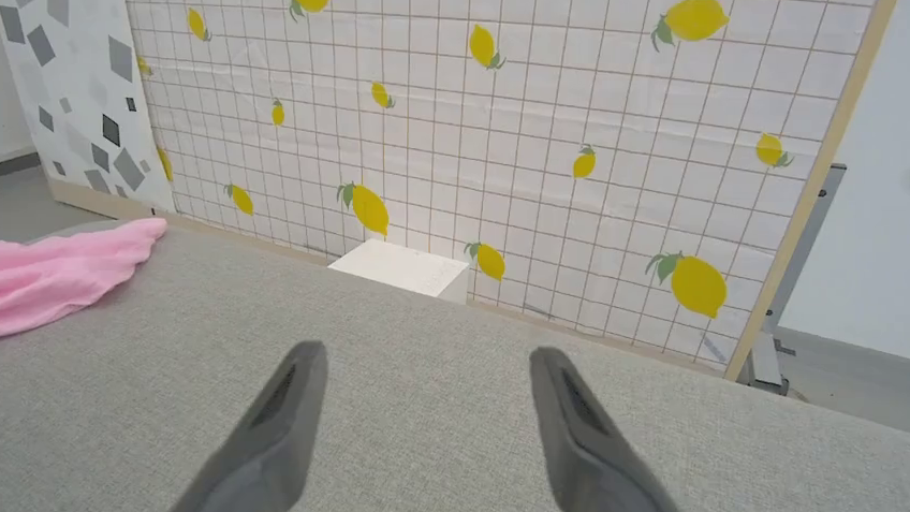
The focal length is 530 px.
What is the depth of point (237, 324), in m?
0.40
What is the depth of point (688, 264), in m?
0.81
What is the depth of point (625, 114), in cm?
75.7
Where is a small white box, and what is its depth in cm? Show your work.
Position in the image: (382, 262)
Opposite edges: (347, 253), (466, 283)
Span in the image = √((466 - 347)² + (283 - 253)²) = 123 px
Physical span ≈ 24.1 cm
Depth = focal length × physical span / span in the image = 530 × 24.1 / 123 = 103.8 cm
